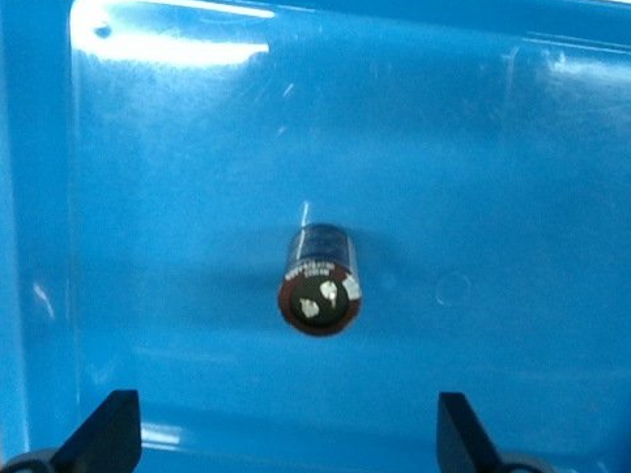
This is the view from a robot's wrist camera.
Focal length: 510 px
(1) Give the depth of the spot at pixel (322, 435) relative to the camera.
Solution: I'd say 25.8 cm.
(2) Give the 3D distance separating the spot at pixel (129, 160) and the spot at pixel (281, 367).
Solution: That's roughly 11.9 cm.
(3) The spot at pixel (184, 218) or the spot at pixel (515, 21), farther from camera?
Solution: The spot at pixel (184, 218) is the farther one.
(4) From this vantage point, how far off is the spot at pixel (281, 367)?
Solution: Approximately 24.6 cm.
